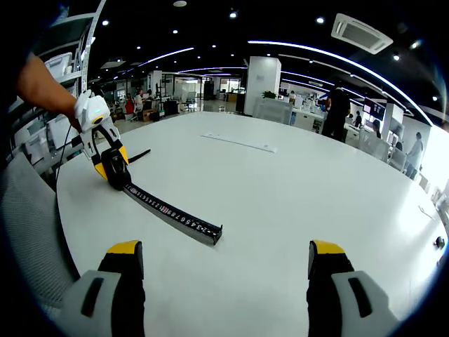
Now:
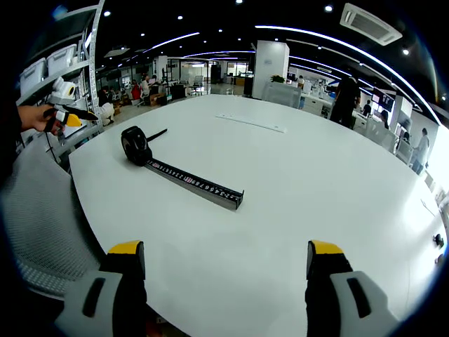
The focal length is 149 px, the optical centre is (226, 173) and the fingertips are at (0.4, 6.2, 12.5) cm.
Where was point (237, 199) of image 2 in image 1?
[215, 235]
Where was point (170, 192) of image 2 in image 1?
[146, 221]
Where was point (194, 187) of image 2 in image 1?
[170, 218]
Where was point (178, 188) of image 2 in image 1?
[154, 218]
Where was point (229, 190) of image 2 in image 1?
[206, 224]
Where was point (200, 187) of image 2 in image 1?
[176, 219]
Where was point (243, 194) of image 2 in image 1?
[221, 229]
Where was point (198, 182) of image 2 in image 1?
[174, 212]
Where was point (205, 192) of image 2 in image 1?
[180, 224]
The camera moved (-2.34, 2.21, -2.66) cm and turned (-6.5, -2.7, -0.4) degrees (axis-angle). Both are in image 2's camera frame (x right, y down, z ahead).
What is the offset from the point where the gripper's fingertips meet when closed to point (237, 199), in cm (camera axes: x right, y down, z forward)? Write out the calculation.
Same point in image 1: (215, 235)
Lens distortion: too large to triangulate
Estimated depth ≈ 22.4 cm
Right of the camera = (x - centre x) × depth / focal length = (237 - 226) × 22.4 / 149 = 1.7 cm
Down from the camera = (y - centre y) × depth / focal length = (199 - 173) × 22.4 / 149 = 3.9 cm
From the fingertips = (right, down, depth) - fingertips = (1.7, 3.9, 22.4) - (0.4, 6.2, 12.5) = (1.3, -2.3, 9.9) cm
Between the fingers? no
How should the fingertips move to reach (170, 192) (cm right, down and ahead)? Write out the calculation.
Same point in image 1: (146, 221)
Lens distortion: too large to triangulate
Estimated depth ≈ 25.2 cm
Right of the camera ≈ -10.1 cm
Down from the camera ≈ 3.3 cm
From the fingertips = (right, down, depth) - fingertips = (-10.1, 3.3, 25.2) - (0.4, 6.2, 12.5) = (-10.5, -2.9, 12.7) cm
Between the fingers? no
